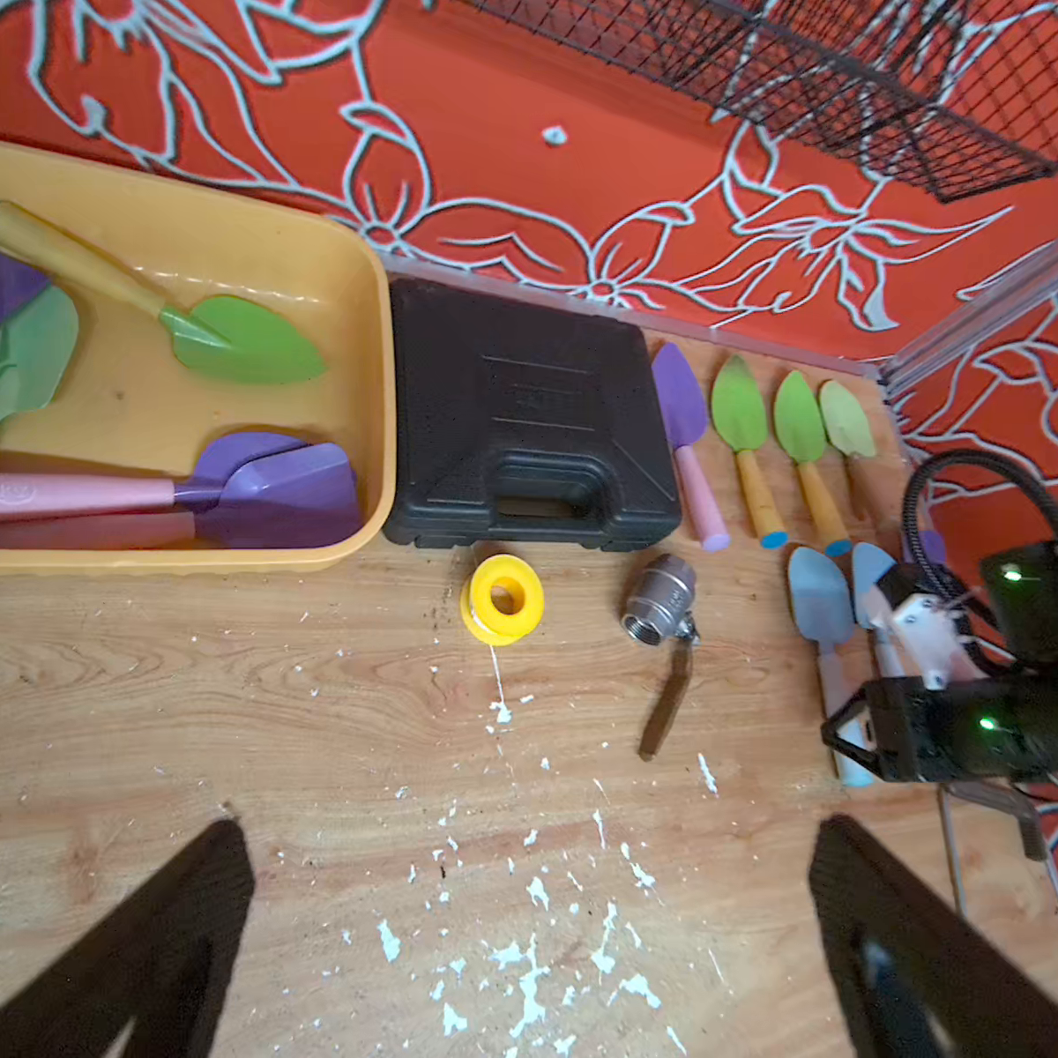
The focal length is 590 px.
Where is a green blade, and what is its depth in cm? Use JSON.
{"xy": [737, 402], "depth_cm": 63.5}
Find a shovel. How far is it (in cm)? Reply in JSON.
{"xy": [231, 339], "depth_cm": 43.5}
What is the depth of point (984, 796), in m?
0.55
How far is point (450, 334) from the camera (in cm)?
44.6
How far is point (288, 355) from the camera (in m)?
0.44
